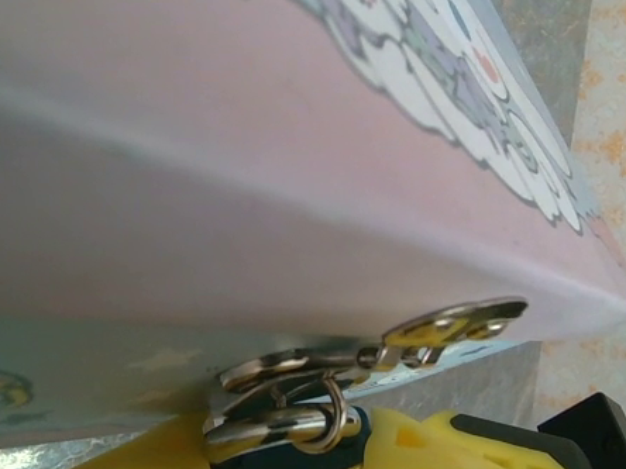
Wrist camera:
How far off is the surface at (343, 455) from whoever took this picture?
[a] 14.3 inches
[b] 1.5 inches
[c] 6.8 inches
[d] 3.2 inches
d
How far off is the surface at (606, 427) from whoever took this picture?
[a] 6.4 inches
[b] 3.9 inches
a
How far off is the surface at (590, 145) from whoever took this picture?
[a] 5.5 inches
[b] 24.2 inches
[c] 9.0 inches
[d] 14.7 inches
b
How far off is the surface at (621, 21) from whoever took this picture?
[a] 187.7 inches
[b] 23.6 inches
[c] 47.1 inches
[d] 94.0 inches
b
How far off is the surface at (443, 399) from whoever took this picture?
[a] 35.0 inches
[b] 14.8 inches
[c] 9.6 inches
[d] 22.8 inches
b
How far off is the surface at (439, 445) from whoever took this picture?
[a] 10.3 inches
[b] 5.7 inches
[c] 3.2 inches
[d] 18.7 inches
c
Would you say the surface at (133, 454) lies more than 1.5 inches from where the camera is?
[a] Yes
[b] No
a
